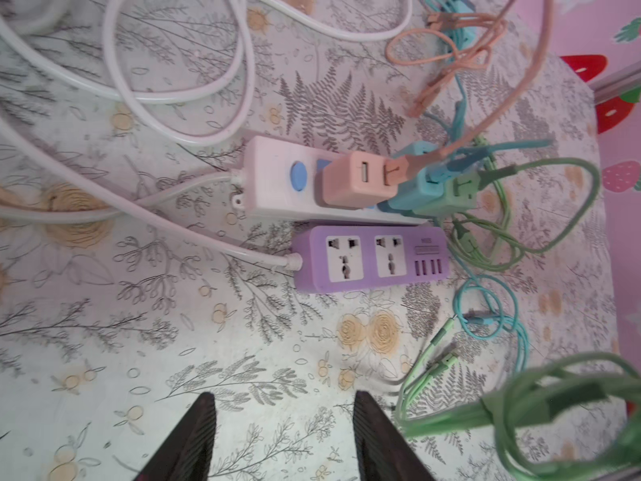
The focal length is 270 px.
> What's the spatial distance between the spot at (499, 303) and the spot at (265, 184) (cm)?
34.3 cm.
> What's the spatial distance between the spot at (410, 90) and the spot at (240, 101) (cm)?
22.1 cm.
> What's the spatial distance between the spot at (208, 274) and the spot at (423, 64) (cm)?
35.7 cm.
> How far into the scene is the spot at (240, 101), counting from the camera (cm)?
21.9 cm.
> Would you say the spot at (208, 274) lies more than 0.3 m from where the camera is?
No.
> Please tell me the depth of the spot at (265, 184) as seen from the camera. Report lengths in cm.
18.8 cm.
